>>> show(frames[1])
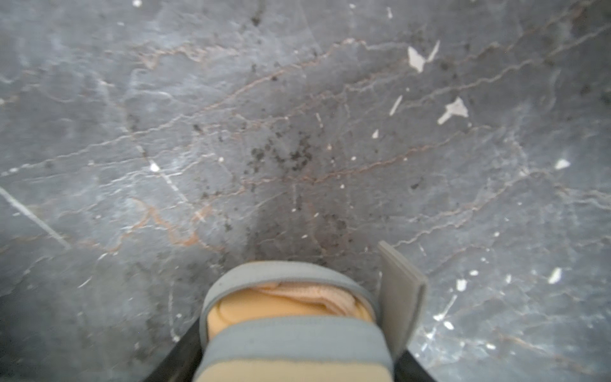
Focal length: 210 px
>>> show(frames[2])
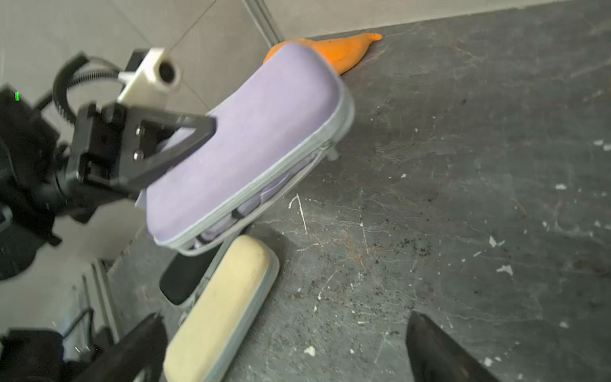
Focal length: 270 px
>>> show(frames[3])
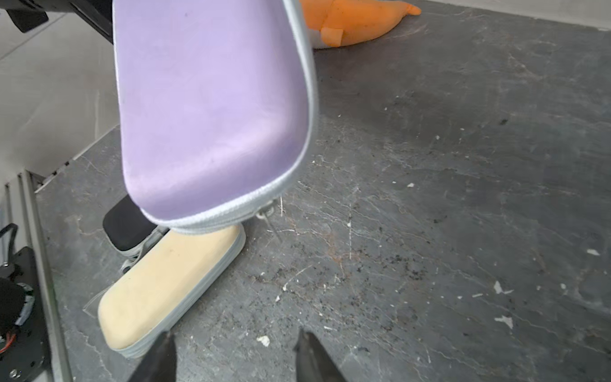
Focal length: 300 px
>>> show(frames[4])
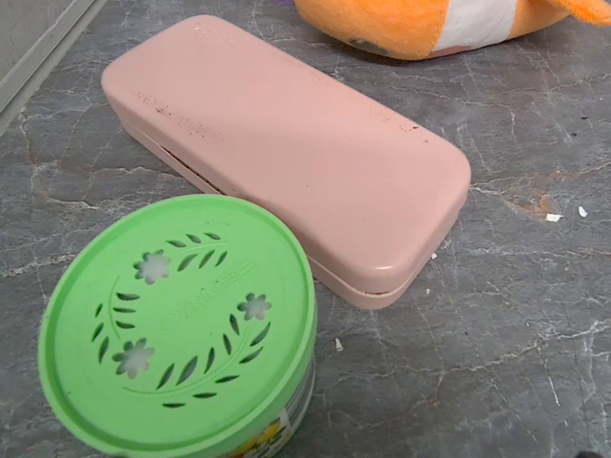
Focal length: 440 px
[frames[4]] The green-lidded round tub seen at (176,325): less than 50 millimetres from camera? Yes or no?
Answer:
No
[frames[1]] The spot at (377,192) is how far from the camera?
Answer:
Its depth is about 95 millimetres.
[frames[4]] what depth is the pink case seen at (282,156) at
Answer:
That's 174 millimetres.
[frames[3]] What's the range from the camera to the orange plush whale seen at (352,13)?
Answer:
It's about 460 millimetres away.
